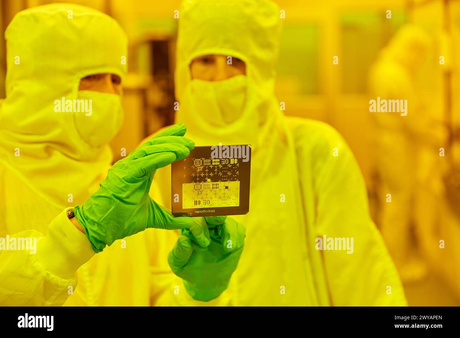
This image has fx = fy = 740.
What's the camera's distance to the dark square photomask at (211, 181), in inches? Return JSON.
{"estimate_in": 51.4}
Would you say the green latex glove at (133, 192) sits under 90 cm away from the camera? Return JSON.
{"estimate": false}
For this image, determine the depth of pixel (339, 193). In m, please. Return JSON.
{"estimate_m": 1.529}
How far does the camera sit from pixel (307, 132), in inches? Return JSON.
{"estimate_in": 61.2}
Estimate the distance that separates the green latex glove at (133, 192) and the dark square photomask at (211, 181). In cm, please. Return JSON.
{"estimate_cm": 14.3}
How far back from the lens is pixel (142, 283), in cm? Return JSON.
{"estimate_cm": 147.2}
